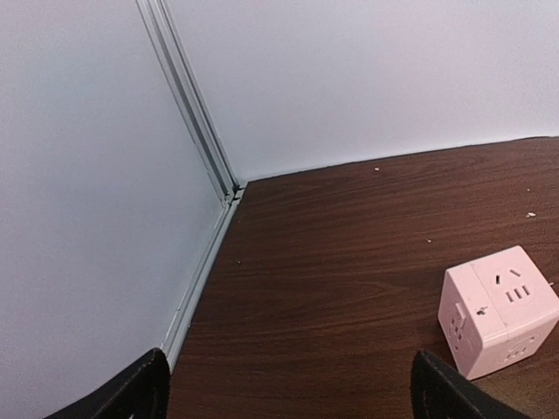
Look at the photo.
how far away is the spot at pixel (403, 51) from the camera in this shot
The spot at pixel (403, 51) sits about 338 millimeters away.
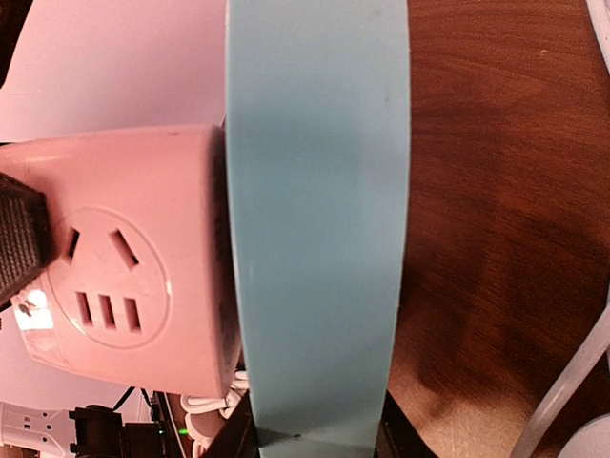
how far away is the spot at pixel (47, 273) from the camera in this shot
The spot at pixel (47, 273) sits about 54 millimeters away.
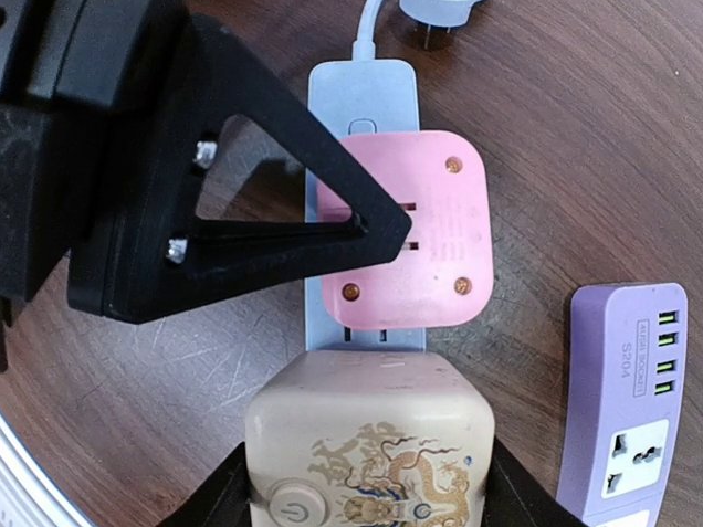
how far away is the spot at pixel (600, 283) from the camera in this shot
The spot at pixel (600, 283) sits about 152 millimeters away.
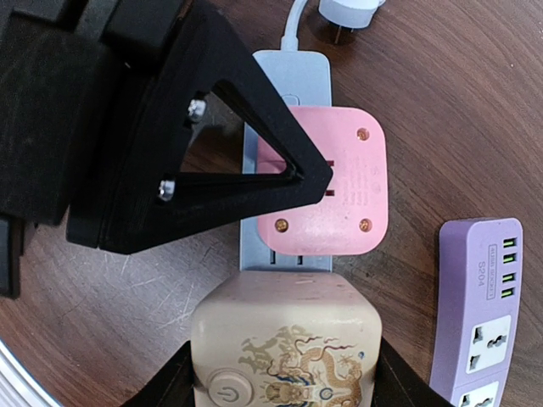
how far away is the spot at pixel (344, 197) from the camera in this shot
The spot at pixel (344, 197) sits about 119 millimeters away.
